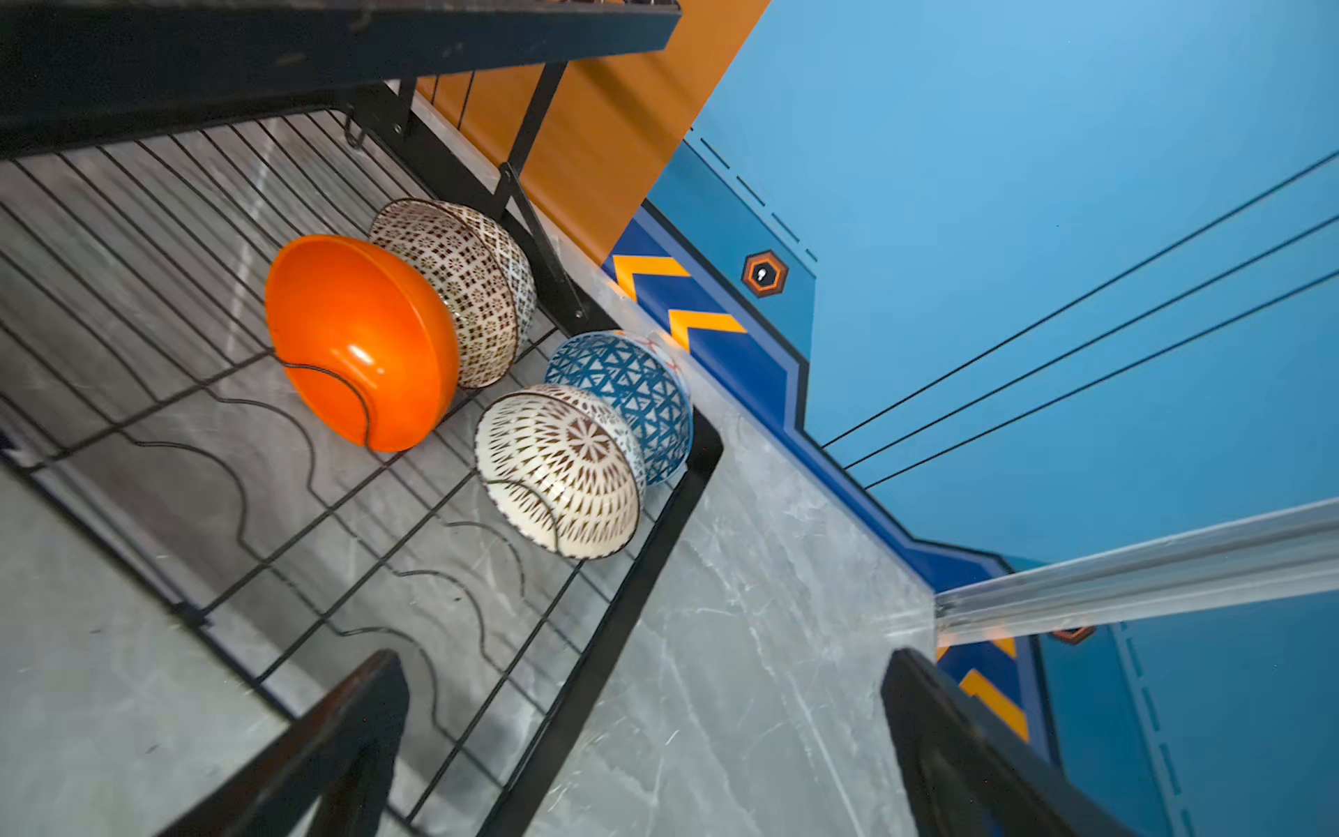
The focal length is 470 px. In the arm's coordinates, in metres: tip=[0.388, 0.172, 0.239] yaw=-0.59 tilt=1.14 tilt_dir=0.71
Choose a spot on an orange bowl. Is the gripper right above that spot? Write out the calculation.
Orange bowl: at (354, 333)
Where the gripper would land: (439, 724)
Error right in the image ≈ -0.099 m
Error up in the image ≈ 0.179 m
Image right, in the arm's axes = (cos(yaw), sin(yaw)) = (cos(-0.59), sin(-0.59)) = (0.831, -0.556)
Image up, in the arm's axes = (-sin(yaw), cos(yaw)) = (0.556, 0.831)
Move = error right × image right + error up × image up = -0.099 × (0.831, -0.556) + 0.179 × (0.556, 0.831) = (0.017, 0.204) m
Goal = tip + move = (0.388, 0.172) + (0.017, 0.204) = (0.405, 0.376) m
Length of the move = √(0.017² + 0.204²) = 0.205 m
Lined up (within 0.02 m)? 0.205 ≥ 0.02, so no
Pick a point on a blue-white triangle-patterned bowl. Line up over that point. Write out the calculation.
Blue-white triangle-patterned bowl: at (623, 384)
Where the gripper would land: (439, 724)
Error right in the image ≈ 0.054 m
Error up in the image ≈ 0.170 m
Image right, in the arm's axes = (cos(yaw), sin(yaw)) = (cos(-0.59), sin(-0.59)) = (0.831, -0.556)
Image up, in the arm's axes = (-sin(yaw), cos(yaw)) = (0.556, 0.831)
Move = error right × image right + error up × image up = 0.054 × (0.831, -0.556) + 0.170 × (0.556, 0.831) = (0.139, 0.111) m
Goal = tip + move = (0.388, 0.172) + (0.139, 0.111) = (0.527, 0.283) m
Length of the move = √(0.139² + 0.111²) = 0.178 m
Lined up to begin with (within 0.02 m)? 0.178 ≥ 0.02, so no
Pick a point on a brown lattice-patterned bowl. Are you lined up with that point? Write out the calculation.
Brown lattice-patterned bowl: at (464, 290)
Where the gripper would land: (439, 724)
Error right in the image ≈ -0.049 m, after correcting for the viewing angle (in raw pixels, the point is right of the landing spot)
Error up in the image ≈ 0.191 m
Image right, in the arm's axes = (cos(yaw), sin(yaw)) = (cos(-0.59), sin(-0.59)) = (0.831, -0.556)
Image up, in the arm's axes = (-sin(yaw), cos(yaw)) = (0.556, 0.831)
Move = error right × image right + error up × image up = -0.049 × (0.831, -0.556) + 0.191 × (0.556, 0.831) = (0.065, 0.186) m
Goal = tip + move = (0.388, 0.172) + (0.065, 0.186) = (0.453, 0.358) m
Length of the move = √(0.065² + 0.186²) = 0.197 m
Lined up (within 0.02 m)? 0.197 ≥ 0.02, so no
